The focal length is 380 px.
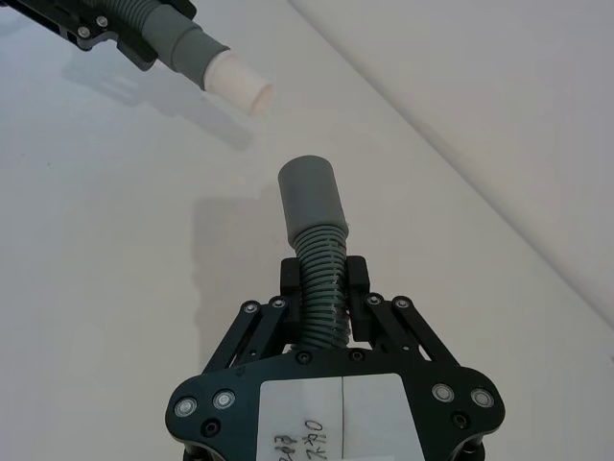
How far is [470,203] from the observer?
1.061 ft

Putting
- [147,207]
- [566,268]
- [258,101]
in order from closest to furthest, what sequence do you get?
[258,101], [147,207], [566,268]

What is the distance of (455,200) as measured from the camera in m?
0.319

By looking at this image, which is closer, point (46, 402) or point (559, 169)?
point (46, 402)

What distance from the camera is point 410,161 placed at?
1.064ft

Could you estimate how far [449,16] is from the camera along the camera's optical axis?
32.4cm

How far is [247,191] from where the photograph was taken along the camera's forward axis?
266 mm

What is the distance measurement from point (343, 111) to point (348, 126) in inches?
0.65

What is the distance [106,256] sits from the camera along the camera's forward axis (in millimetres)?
217

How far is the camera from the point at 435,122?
0.374m

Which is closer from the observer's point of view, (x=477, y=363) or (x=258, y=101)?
(x=258, y=101)

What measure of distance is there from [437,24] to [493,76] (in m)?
0.069

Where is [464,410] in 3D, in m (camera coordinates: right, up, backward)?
(0.040, -0.046, -0.096)

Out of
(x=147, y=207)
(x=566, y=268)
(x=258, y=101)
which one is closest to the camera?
(x=258, y=101)

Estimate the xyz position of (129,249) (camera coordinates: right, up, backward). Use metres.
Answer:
(-0.107, -0.011, -0.223)

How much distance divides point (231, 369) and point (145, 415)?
0.114 meters

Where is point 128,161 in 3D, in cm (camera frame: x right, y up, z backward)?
(-12.1, 4.6, -25.2)

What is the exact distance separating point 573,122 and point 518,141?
44 millimetres

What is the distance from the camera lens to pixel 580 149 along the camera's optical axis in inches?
11.86

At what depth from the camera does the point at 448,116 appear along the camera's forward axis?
36.4 centimetres

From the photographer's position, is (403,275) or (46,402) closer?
(46,402)

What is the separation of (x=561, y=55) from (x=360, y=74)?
0.175m

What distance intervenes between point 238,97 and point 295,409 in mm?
130
